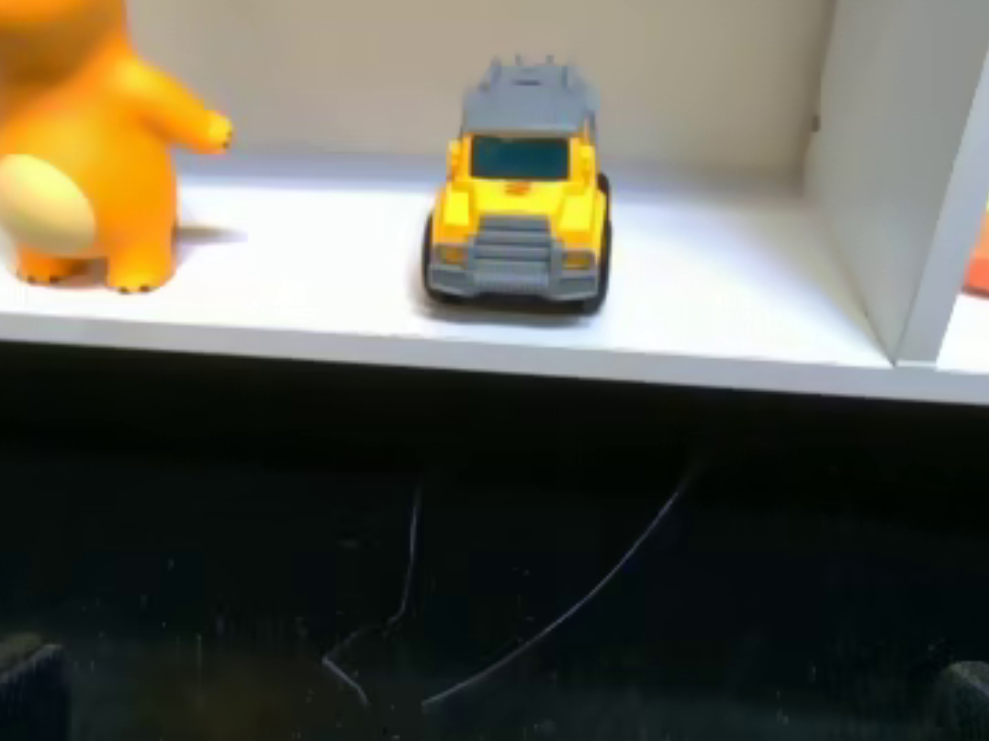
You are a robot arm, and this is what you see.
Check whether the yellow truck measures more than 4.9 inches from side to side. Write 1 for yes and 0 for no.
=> 0
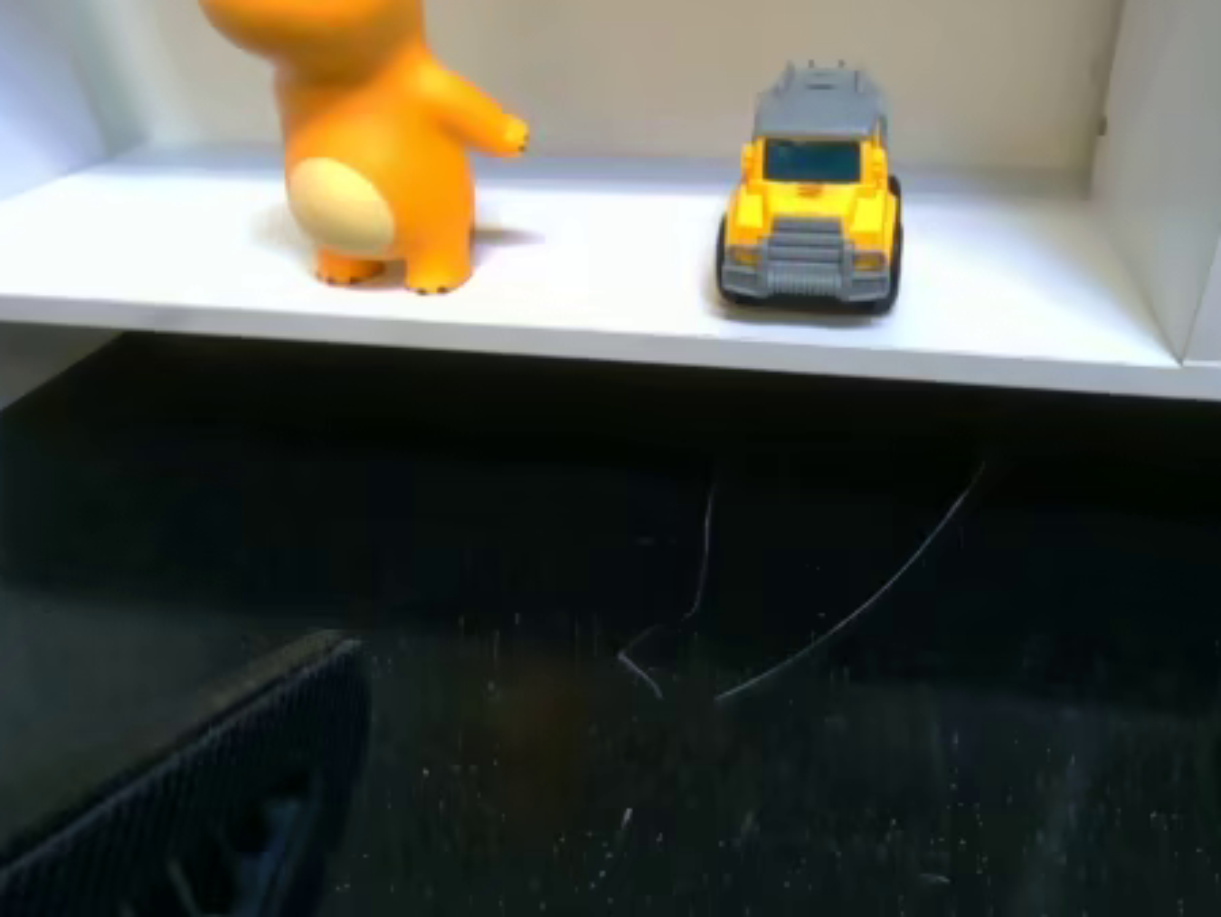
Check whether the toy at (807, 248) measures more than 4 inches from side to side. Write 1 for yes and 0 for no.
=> 0
